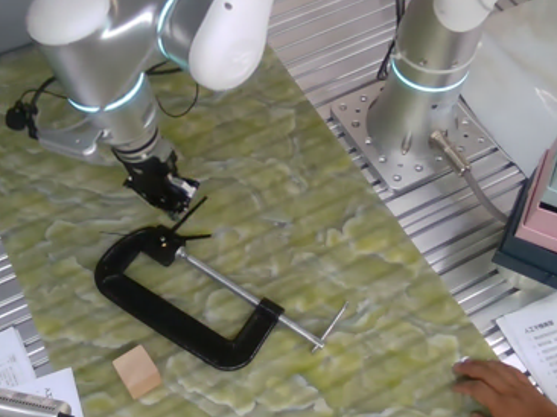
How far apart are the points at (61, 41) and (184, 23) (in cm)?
13.5
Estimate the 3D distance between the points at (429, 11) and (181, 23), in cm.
41.1
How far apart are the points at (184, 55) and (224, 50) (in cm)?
4.6
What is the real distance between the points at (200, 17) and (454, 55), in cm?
47.0
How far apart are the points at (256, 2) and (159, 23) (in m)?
0.12
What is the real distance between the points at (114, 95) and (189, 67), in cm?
11.8
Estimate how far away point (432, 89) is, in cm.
111.4
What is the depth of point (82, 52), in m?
0.78
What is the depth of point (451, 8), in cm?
96.8
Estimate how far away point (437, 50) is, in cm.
104.6
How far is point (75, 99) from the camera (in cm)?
85.1
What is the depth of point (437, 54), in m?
1.05
